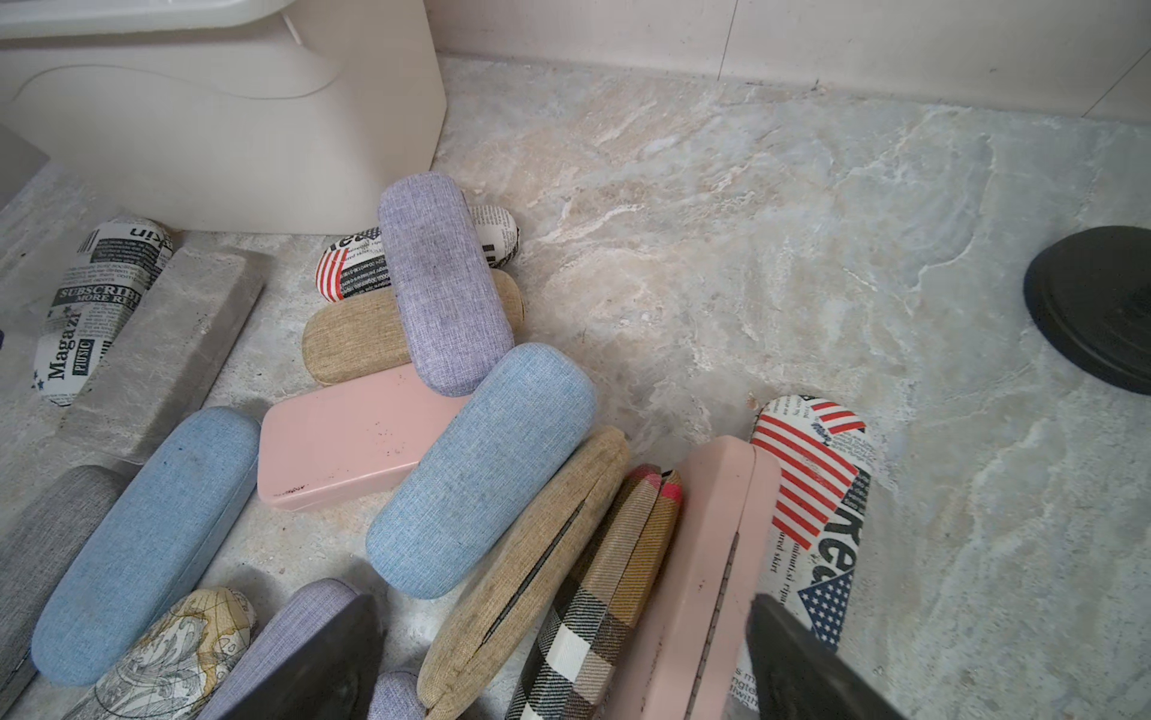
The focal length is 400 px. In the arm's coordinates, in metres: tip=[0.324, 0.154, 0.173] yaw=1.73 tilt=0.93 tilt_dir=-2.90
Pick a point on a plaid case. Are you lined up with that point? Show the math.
Plaid case: pixel (601, 598)
Spot straight below the gripper: (582, 605)
Gap right in the picture ≈ 0.009 m
Gap up in the picture ≈ 0.003 m
Picture right, in the arm's axes = (cos(yaw), sin(yaw)) = (cos(1.73), sin(1.73)) = (-0.159, 0.987)
Picture up, in the arm's axes = (-sin(yaw), cos(yaw)) = (-0.987, -0.159)
Move = gap right * picture right + gap up * picture up = 0.009 * (-0.159, 0.987) + 0.003 * (-0.987, -0.159) = (-0.004, 0.008) m
Target = tip + move = (0.324, 0.154) + (-0.004, 0.008) = (0.320, 0.162) m
Distance to move = sqrt((-0.004)^2 + 0.008^2) = 0.009 m
Lined up (within 0.02 m)? 0.009 < 0.02, so yes
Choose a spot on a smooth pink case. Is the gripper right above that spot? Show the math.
Smooth pink case: pixel (345, 438)
Spot straight below the gripper: (582, 605)
Gap right in the picture ≈ -0.154 m
Gap up in the picture ≈ 0.089 m
Picture right, in the arm's axes = (cos(yaw), sin(yaw)) = (cos(1.73), sin(1.73)) = (-0.159, 0.987)
Picture up, in the arm's axes = (-sin(yaw), cos(yaw)) = (-0.987, -0.159)
Move = gap right * picture right + gap up * picture up = -0.154 * (-0.159, 0.987) + 0.089 * (-0.987, -0.159) = (-0.063, -0.166) m
Target = tip + move = (0.324, 0.154) + (-0.063, -0.166) = (0.261, -0.012) m
Distance to move = sqrt((-0.063)^2 + (-0.166)^2) = 0.178 m
Lined up (within 0.02 m)? 0.178 >= 0.02, so no
